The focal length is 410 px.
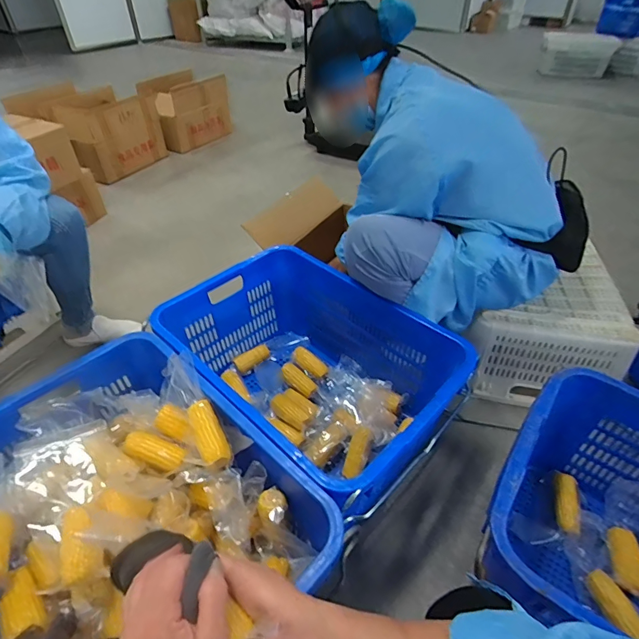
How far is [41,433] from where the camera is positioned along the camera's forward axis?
75.5 centimetres

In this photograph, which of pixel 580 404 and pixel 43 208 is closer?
pixel 580 404

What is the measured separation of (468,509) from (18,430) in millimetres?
906

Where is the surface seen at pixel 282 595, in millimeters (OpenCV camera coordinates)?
(-32, 239, 353)

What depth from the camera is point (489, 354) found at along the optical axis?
105.0 cm

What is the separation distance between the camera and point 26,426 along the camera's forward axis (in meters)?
0.742

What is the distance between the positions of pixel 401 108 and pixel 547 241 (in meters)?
0.415

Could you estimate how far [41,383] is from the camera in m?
0.781

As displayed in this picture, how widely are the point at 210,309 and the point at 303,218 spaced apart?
1.764 feet

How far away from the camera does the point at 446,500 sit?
899 mm

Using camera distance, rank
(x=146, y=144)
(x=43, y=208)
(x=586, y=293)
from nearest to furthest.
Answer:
(x=43, y=208)
(x=586, y=293)
(x=146, y=144)

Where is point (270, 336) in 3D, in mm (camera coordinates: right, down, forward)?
(-145, 50, 1196)

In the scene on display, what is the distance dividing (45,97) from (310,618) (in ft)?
8.729

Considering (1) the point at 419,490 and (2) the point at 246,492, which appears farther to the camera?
(1) the point at 419,490

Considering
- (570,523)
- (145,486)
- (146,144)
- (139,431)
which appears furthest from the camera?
(146,144)

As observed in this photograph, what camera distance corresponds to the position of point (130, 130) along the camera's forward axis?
6.678 ft

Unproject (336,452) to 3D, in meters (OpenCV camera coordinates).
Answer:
(0.041, 0.310, 0.949)

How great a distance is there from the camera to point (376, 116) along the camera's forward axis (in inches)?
34.60

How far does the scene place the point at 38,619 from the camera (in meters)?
0.538

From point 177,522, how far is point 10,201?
2.217 feet

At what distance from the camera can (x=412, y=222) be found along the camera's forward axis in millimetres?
866

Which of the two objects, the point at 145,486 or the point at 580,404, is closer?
the point at 145,486

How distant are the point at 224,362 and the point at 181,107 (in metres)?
1.770
